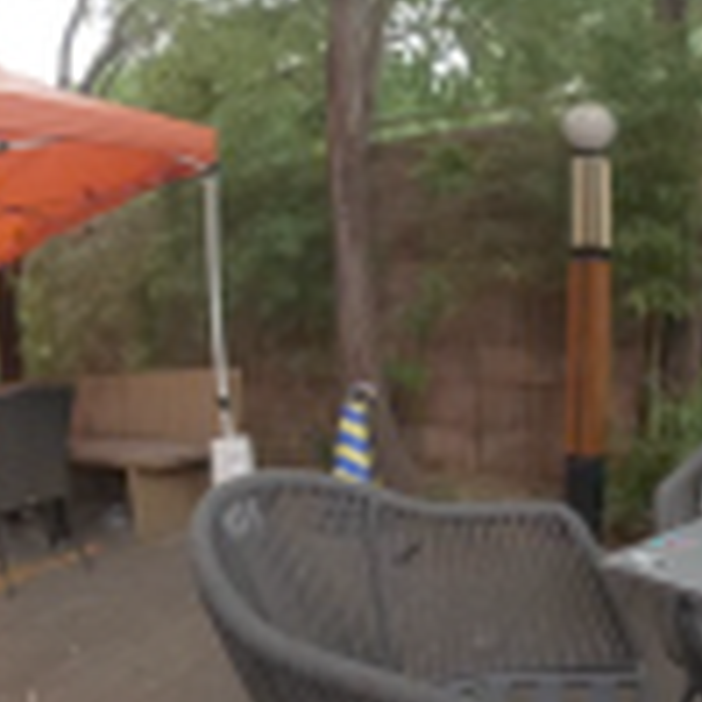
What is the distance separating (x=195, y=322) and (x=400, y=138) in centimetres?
169.5

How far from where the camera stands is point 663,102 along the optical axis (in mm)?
2876

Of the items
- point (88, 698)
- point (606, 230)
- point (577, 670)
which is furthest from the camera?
point (606, 230)

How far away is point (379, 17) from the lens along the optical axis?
3497mm

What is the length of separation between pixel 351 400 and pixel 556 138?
1.805m

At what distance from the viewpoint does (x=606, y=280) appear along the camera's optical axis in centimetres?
263.5

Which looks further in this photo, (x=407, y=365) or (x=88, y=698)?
(x=407, y=365)

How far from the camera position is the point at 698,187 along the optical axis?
2.853 meters

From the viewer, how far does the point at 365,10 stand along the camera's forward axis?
11.047 ft

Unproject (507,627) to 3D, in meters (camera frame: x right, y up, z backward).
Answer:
(0.256, -0.471, -0.960)

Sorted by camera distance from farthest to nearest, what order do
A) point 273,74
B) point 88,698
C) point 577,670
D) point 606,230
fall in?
point 273,74
point 606,230
point 88,698
point 577,670

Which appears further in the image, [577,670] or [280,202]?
[280,202]

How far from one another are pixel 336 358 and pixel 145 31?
3.223m

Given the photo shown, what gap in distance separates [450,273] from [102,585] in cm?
246.3

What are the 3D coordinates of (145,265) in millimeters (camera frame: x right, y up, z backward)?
(-1469, 643, -4180)

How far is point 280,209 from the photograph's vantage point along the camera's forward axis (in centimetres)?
372.1

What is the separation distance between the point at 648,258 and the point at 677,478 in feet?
7.229

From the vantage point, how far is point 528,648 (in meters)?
0.947

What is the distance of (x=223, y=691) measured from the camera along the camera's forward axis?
5.353 feet

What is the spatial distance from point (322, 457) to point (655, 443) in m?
1.964

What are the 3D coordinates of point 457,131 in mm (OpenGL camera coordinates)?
(533, 1281, -3392)

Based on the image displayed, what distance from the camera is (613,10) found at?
2.978 meters

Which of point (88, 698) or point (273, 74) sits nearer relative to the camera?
point (88, 698)
